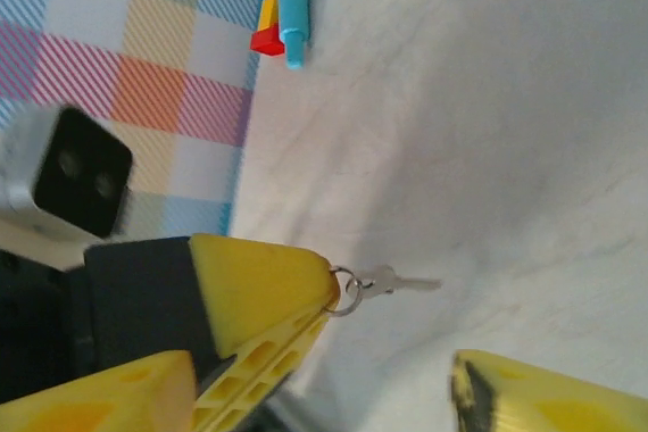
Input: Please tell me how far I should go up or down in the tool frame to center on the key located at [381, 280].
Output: 0.13 m down
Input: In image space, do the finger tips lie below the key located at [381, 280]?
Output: yes
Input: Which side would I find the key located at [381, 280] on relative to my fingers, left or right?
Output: right
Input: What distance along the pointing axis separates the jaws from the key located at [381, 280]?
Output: 0.21 m
